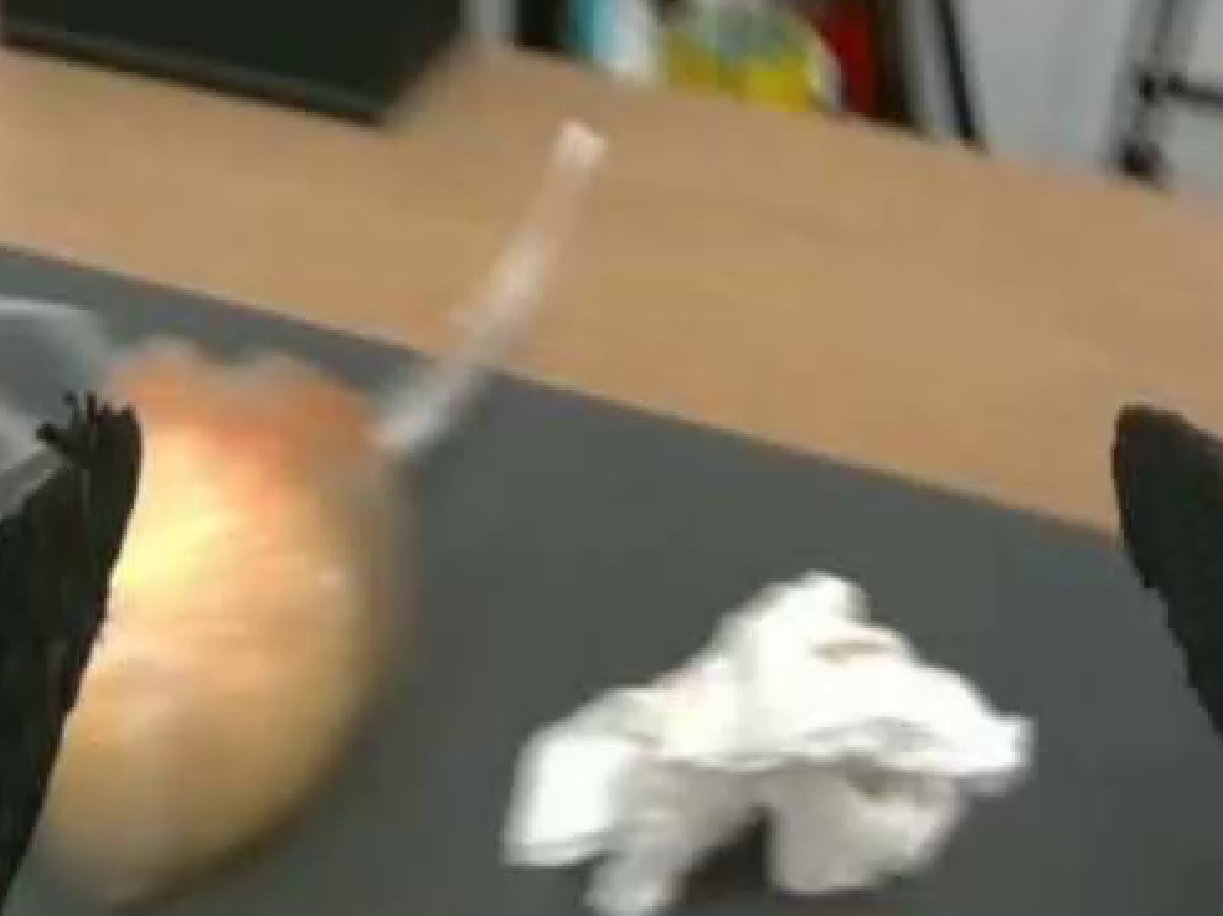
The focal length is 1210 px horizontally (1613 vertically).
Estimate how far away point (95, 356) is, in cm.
35.5
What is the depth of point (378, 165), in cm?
48.3
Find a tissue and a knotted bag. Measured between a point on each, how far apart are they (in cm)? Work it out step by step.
Tissue: at (780, 748), depth ≈ 22.2 cm
Knotted bag: at (222, 601), depth ≈ 22.0 cm
Difference in the image plane ≈ 10.4 cm
Depth difference = 22.2 - 22.0 = 0.2 cm
Total distance = √(difference in the image plane² + depth difference²) = √(10.4² + 0.2²) = 10.4 cm
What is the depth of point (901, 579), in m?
0.31
